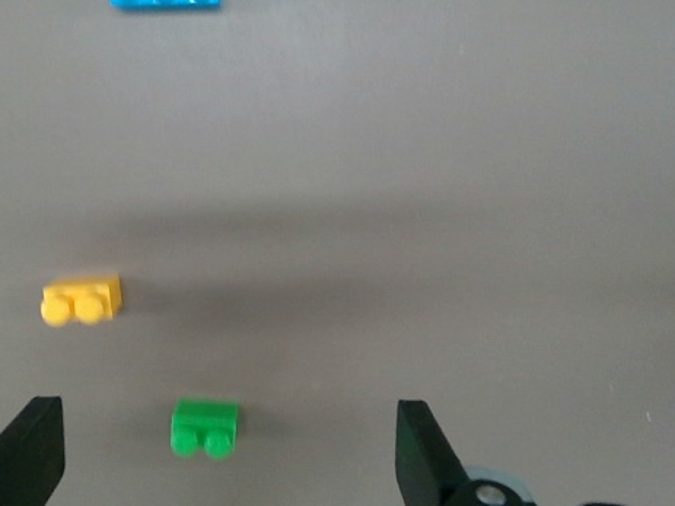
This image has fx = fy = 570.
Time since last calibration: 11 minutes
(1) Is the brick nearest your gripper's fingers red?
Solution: No, it's green.
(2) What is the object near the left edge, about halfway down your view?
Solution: It's a small yellow toy brick with two studs showing.
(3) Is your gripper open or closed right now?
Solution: It's open.
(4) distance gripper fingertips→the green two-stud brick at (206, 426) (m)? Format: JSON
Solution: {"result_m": 0.427}
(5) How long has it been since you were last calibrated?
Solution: It has been 11 minutes since my last calibration.
